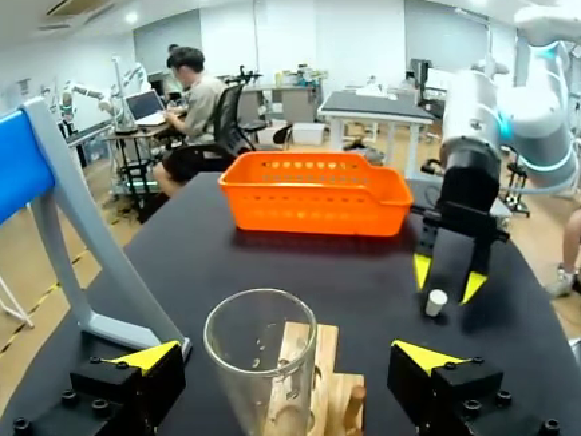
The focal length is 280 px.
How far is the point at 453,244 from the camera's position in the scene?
409 millimetres

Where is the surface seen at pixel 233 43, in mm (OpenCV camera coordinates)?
(-1016, -3260, 4469)

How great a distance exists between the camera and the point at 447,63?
4.047 metres

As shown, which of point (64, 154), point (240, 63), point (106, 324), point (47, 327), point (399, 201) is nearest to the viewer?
point (64, 154)

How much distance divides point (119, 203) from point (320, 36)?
4.106 meters

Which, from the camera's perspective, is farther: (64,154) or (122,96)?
(122,96)

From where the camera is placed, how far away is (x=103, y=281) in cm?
35.6

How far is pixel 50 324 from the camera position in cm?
113.6

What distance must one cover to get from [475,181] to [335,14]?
5096mm

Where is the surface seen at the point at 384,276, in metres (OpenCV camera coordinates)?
(0.125, 0.075, 0.355)

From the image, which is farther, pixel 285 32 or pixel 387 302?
pixel 285 32

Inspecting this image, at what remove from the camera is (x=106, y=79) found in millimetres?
4175

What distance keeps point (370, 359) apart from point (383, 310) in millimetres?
69

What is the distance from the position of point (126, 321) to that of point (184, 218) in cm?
24.7

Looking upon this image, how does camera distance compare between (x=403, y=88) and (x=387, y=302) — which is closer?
(x=387, y=302)

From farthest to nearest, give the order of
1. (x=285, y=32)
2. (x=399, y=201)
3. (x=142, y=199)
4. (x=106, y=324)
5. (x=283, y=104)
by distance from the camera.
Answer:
(x=285, y=32), (x=283, y=104), (x=142, y=199), (x=399, y=201), (x=106, y=324)

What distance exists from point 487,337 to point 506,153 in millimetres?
4815

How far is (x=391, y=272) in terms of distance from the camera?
0.360 metres

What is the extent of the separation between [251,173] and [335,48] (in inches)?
188.26

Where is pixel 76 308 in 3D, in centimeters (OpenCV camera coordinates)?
(-25.3, 10.1, 25.3)

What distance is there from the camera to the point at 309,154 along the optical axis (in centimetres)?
51.5

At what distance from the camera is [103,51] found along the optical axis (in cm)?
391.3

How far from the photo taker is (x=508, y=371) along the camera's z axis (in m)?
0.205
